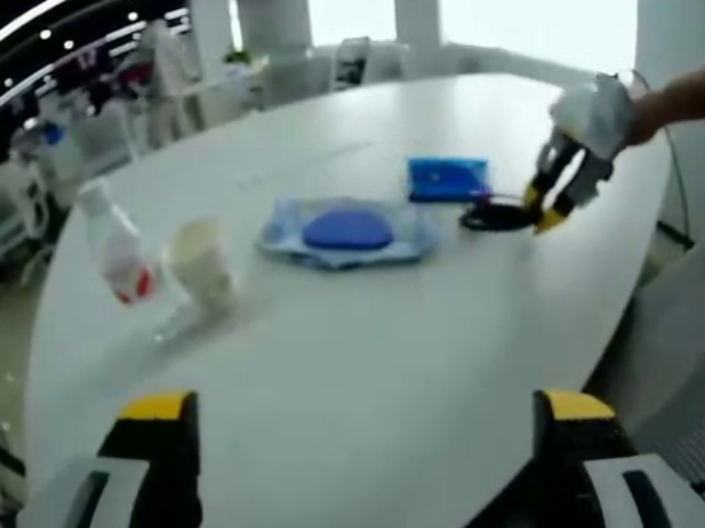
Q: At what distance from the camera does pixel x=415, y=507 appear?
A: around 16.5 centimetres
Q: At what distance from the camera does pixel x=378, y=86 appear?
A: around 124.8 centimetres
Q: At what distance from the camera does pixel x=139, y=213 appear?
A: around 53.5 centimetres
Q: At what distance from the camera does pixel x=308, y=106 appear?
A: around 103.0 centimetres
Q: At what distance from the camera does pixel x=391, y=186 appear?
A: around 49.5 centimetres
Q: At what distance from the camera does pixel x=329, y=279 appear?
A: around 34.3 centimetres
